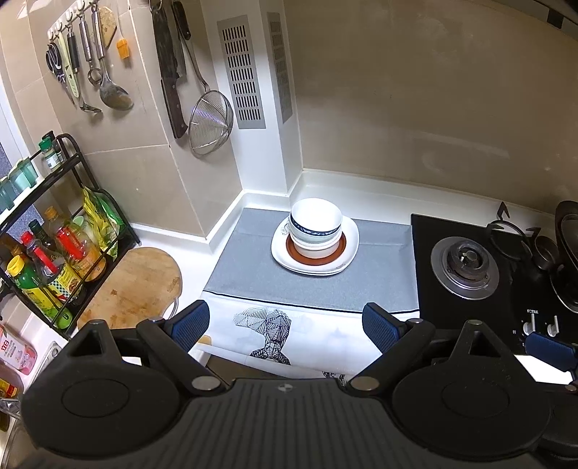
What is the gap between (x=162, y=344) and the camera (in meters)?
0.076

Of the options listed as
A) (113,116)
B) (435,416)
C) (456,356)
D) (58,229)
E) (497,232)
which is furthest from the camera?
(497,232)

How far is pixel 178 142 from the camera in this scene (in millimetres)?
509

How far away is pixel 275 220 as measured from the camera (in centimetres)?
76.8

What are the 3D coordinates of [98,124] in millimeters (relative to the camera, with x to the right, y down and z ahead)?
(-463, -287, 493)

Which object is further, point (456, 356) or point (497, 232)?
point (497, 232)

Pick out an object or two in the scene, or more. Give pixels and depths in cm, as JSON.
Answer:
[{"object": "bottle rack", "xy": [74, 160], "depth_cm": 57.6}, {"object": "cutting board", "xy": [137, 285], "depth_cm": 64.2}, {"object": "mat", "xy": [253, 274], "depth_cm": 64.8}, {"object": "stove", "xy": [466, 267], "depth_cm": 54.0}]

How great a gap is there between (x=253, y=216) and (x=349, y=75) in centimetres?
48.6

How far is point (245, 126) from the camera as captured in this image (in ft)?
2.169

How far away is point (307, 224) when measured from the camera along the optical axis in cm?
59.0

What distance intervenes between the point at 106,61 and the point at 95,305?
0.619 meters

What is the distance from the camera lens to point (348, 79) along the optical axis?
0.612 metres

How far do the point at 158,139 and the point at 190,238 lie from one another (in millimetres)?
293

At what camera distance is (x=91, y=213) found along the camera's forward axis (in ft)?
1.971

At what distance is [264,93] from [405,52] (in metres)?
0.376

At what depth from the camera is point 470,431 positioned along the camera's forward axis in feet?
0.121

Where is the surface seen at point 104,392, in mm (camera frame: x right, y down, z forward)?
(-47, 38, 48)

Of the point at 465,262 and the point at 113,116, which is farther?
the point at 465,262
